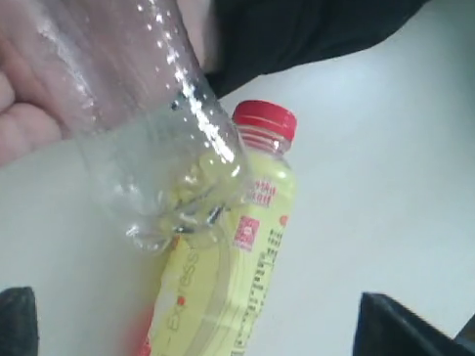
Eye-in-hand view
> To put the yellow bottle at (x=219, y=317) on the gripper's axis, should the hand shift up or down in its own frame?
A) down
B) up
A)
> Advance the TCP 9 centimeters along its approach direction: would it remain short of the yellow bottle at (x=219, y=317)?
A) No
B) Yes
B)
